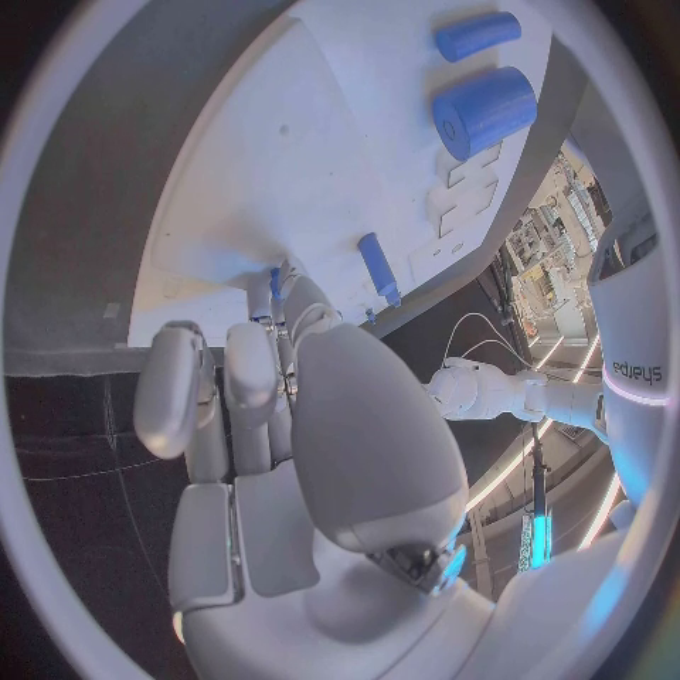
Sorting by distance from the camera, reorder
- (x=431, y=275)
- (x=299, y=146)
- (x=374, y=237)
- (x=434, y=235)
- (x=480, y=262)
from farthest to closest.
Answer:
(x=480, y=262)
(x=431, y=275)
(x=434, y=235)
(x=374, y=237)
(x=299, y=146)

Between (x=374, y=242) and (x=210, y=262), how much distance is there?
0.118 m

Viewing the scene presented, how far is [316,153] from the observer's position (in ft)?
0.262

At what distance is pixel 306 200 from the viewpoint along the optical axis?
0.102m

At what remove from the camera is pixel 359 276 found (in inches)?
8.61

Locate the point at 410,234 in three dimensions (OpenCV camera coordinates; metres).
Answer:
(0.080, -0.088, 0.179)

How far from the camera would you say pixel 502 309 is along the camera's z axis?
0.608m

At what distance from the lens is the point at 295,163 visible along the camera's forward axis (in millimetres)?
80

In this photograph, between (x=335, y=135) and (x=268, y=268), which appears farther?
(x=268, y=268)

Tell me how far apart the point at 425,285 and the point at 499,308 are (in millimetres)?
533

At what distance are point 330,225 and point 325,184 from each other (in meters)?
0.031

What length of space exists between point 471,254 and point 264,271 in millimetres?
408

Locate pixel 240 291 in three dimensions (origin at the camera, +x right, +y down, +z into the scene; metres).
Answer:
(-0.082, -0.034, 0.156)

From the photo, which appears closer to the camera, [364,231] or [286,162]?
[286,162]

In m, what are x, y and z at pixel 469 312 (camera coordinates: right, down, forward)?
(0.554, -0.090, 0.662)

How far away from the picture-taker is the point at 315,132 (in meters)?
0.070

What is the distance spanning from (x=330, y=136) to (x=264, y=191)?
0.041 metres

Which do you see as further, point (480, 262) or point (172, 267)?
point (480, 262)

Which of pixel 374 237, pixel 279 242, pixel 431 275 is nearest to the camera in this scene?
pixel 279 242

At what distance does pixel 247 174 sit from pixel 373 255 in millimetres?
98

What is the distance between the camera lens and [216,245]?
0.312ft

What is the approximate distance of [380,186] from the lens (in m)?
0.112

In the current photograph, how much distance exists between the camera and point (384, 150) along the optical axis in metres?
0.089
